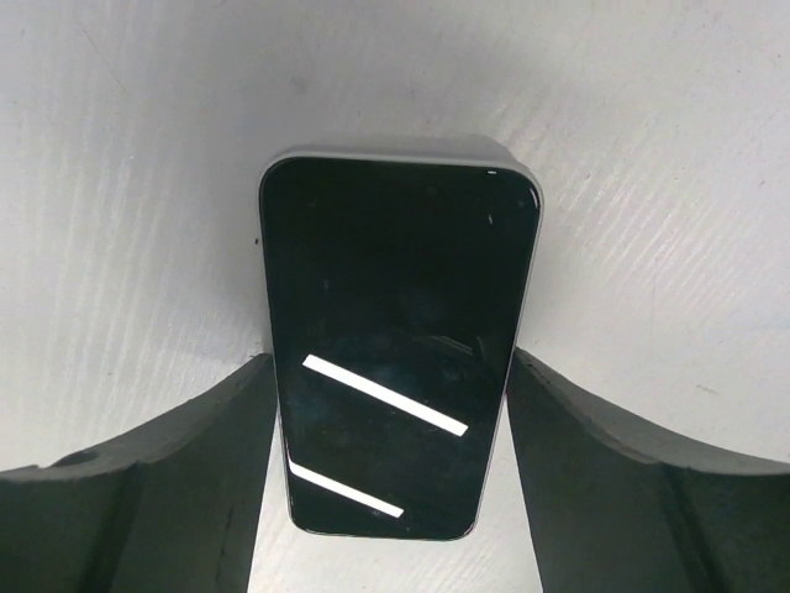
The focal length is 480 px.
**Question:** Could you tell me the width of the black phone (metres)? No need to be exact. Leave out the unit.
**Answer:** 0.07

